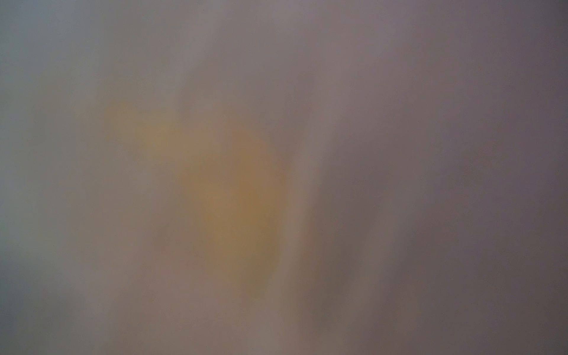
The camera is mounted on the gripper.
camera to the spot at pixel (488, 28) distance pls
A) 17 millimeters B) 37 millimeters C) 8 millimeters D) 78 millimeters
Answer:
D) 78 millimeters
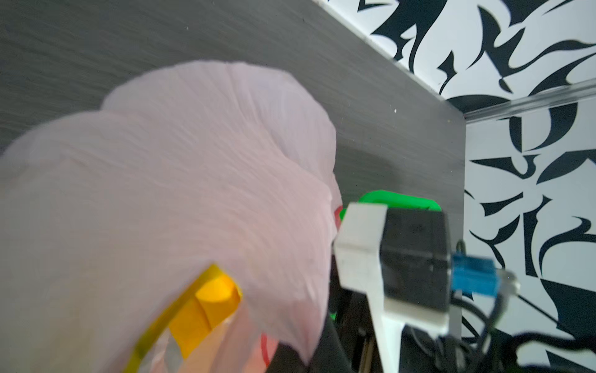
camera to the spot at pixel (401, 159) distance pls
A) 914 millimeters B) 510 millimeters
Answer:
B) 510 millimeters
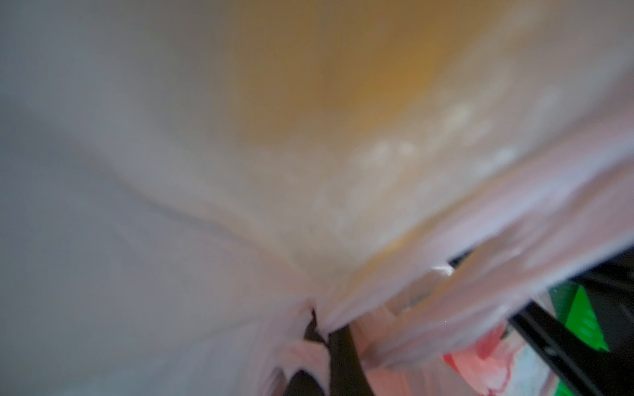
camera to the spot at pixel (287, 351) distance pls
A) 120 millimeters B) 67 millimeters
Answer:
B) 67 millimeters
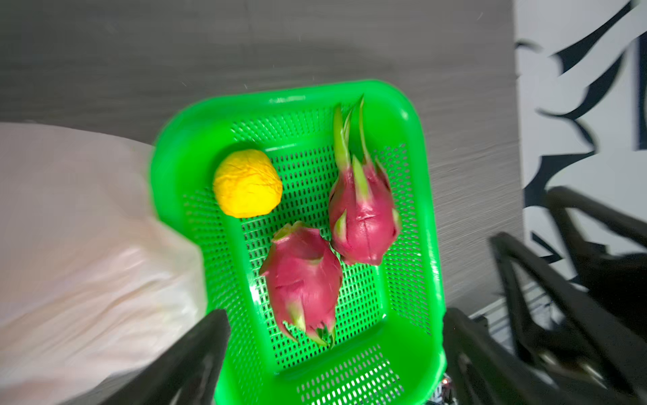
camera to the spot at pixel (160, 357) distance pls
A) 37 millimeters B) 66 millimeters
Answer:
B) 66 millimeters
